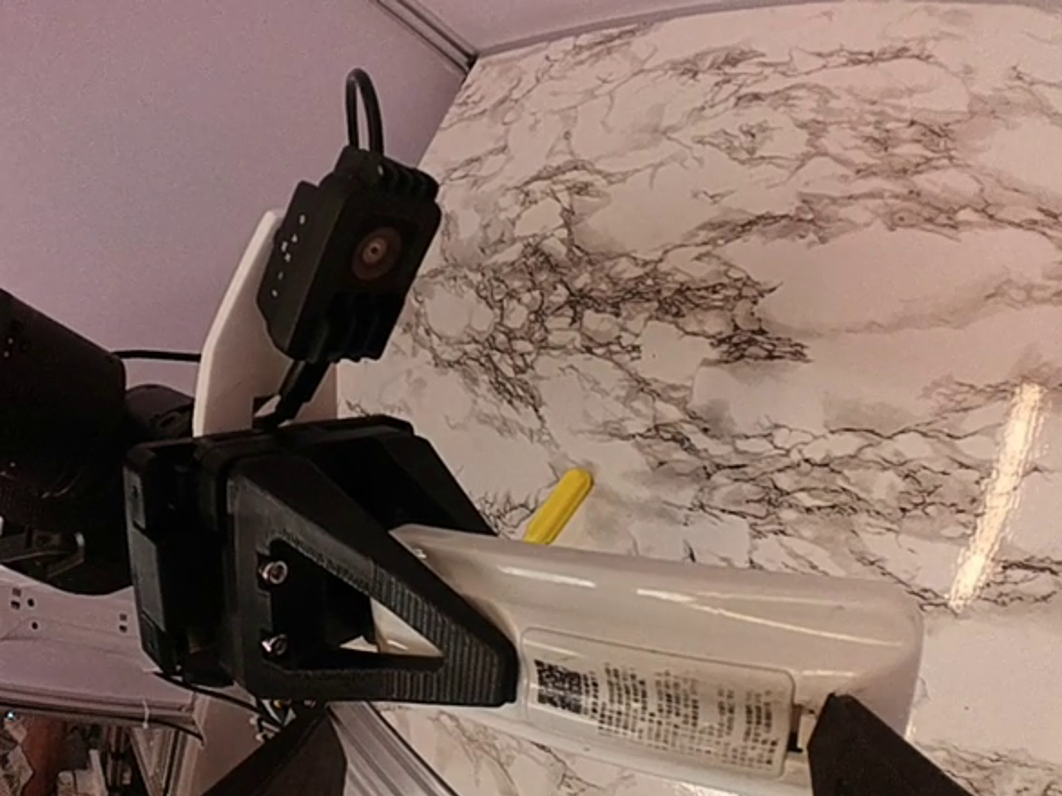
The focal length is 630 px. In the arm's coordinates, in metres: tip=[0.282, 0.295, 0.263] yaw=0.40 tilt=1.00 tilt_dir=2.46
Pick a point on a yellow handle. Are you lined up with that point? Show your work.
Yellow handle: pixel (573, 488)
Spot straight below the gripper: (649, 729)
Gap right in the picture ≈ -0.175 m
Gap up in the picture ≈ 0.130 m
Picture right, in the arm's axes = (cos(yaw), sin(yaw)) = (cos(0.40), sin(0.40)) = (0.921, 0.389)
Picture up, in the arm's axes = (-sin(yaw), cos(yaw)) = (-0.389, 0.921)
Move = gap right * picture right + gap up * picture up = -0.175 * (0.921, 0.389) + 0.130 * (-0.389, 0.921) = (-0.212, 0.052) m
Target = tip + move = (0.282, 0.295) + (-0.212, 0.052) = (0.070, 0.347) m
Length of the move = sqrt((-0.212)^2 + 0.052^2) = 0.218 m
Lined up (within 0.02 m)? 0.218 >= 0.02, so no
